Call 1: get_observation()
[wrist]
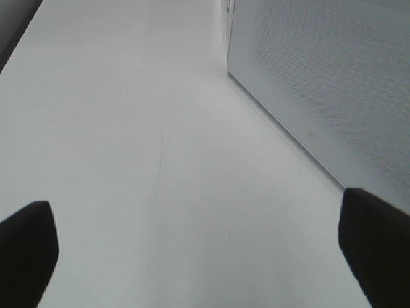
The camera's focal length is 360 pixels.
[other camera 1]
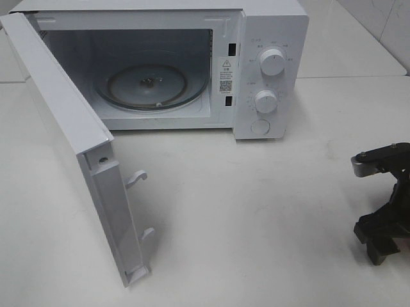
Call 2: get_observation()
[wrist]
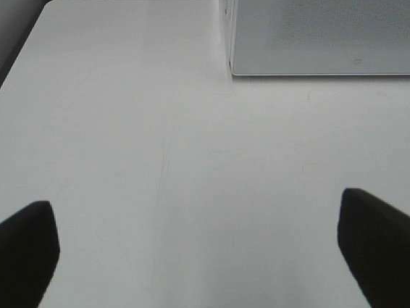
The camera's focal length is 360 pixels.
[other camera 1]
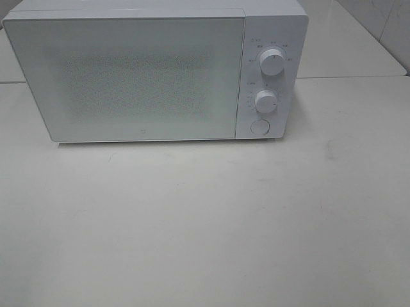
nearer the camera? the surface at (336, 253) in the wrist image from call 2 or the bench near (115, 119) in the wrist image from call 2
The surface at (336, 253) in the wrist image from call 2.
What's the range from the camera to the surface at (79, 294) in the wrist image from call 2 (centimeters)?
Approximately 35.5 centimeters.
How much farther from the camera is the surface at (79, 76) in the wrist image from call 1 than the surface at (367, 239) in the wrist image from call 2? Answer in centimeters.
42.2 centimeters.
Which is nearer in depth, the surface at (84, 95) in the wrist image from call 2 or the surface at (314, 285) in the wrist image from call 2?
The surface at (314, 285) in the wrist image from call 2.
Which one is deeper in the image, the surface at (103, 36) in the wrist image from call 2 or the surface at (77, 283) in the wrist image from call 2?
The surface at (103, 36) in the wrist image from call 2.
